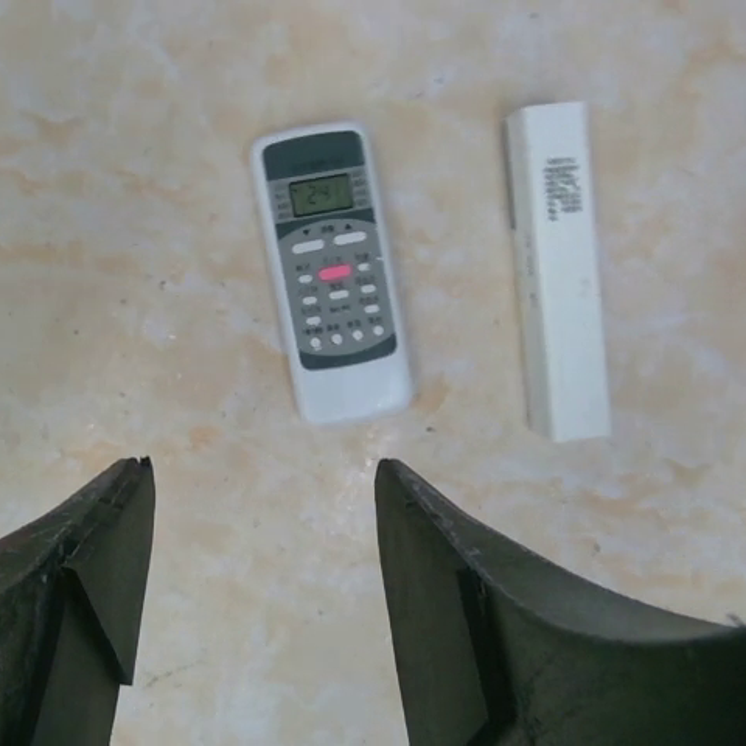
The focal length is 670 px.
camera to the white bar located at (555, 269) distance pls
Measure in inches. 11.8 in
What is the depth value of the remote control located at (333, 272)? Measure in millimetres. 300 mm
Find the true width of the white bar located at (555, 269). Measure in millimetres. 36 mm
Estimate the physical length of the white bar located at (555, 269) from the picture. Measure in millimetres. 151 mm
